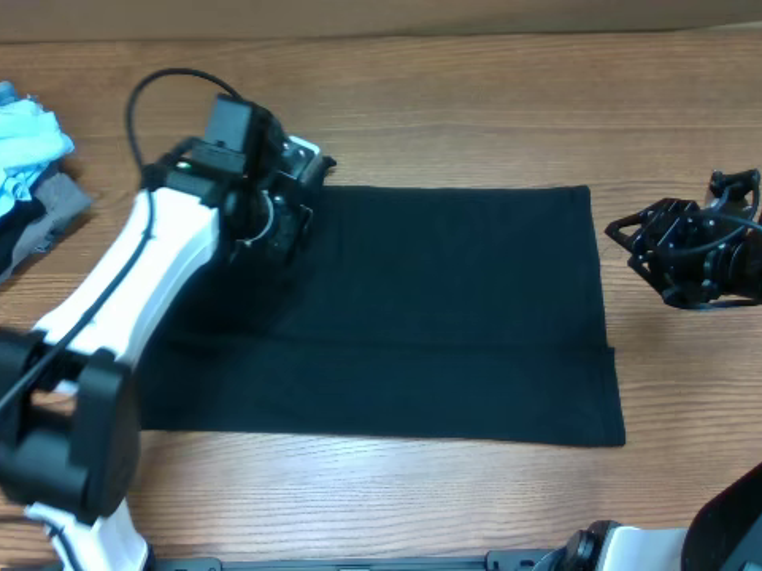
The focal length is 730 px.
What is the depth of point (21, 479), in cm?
46.9
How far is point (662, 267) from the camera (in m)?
0.71
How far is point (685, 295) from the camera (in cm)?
72.7
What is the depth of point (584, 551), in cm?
70.2
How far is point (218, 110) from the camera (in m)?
0.66
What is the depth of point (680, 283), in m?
0.71
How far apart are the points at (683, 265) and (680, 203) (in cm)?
6.1
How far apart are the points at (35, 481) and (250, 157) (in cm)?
34.7
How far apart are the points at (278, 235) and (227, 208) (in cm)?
16.1
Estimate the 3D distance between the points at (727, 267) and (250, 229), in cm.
44.7
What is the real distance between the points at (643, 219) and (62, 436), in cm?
60.1
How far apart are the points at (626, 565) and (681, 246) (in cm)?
30.3
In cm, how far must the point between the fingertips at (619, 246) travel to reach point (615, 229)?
3.5
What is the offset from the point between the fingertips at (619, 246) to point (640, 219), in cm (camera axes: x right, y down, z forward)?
0.1, -2.5, -5.1
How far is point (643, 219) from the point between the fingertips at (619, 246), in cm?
5.8
